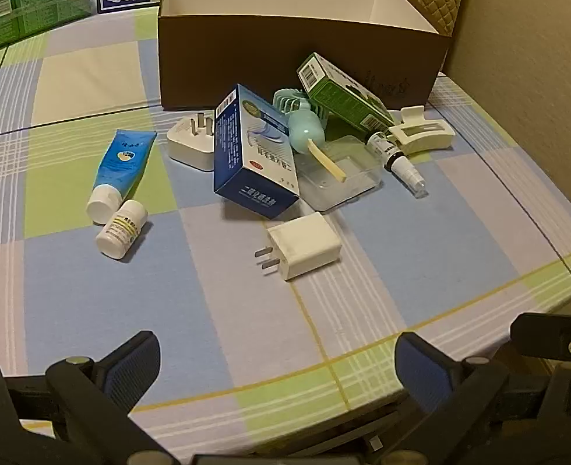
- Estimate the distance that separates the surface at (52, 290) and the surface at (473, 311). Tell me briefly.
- Roughly 0.359 m in a straight line.
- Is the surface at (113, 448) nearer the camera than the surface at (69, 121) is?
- yes
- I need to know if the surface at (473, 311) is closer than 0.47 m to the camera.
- yes
